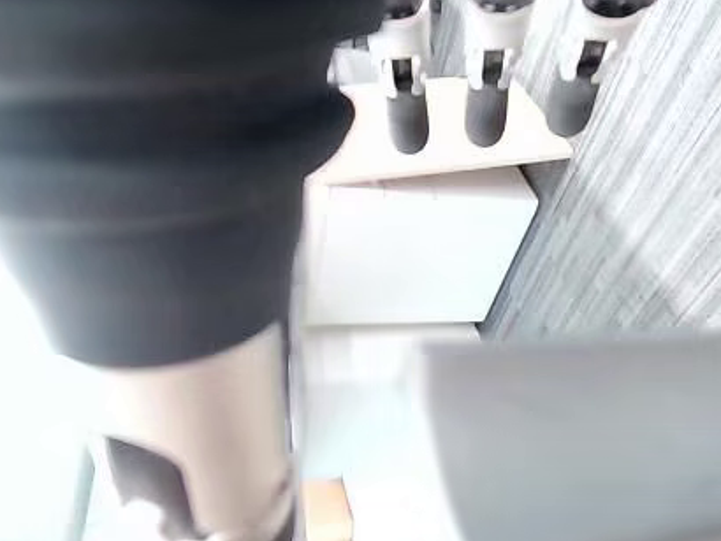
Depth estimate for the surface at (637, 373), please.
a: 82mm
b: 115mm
b
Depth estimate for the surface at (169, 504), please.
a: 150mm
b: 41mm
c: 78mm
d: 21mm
c
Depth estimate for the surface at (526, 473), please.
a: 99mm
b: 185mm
a
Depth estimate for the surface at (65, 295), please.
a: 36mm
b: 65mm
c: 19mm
b
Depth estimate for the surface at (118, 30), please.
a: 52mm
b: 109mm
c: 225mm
a
